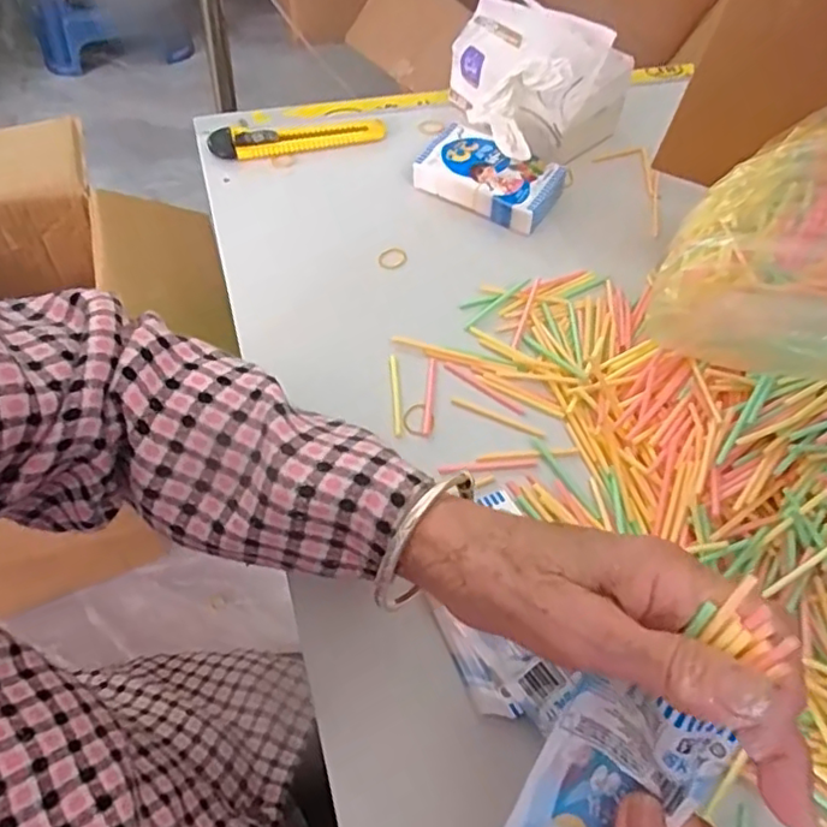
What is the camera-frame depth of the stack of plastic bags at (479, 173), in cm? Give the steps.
Opposite edges: (423, 150), (554, 205)
True size parallel to the image plane ≈ 11.4 cm
Apparent size = √((554 − 423)² + (205 − 150)²) = 142 px
Focal length ≈ 700 px
Distance from the camera = focal length × true size / apparent size = 700 × 11.4 / 142 = 56.2 cm
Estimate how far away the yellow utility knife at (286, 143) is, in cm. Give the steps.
Opposite edges: (207, 145), (386, 136)
True size parallel to the image plane ≈ 15.3 cm
Apparent size = √((386 − 207)² + (145 − 136)²) = 179 px
Distance from the camera = focal length × true size / apparent size = 700 × 15.3 / 179 = 59.8 cm
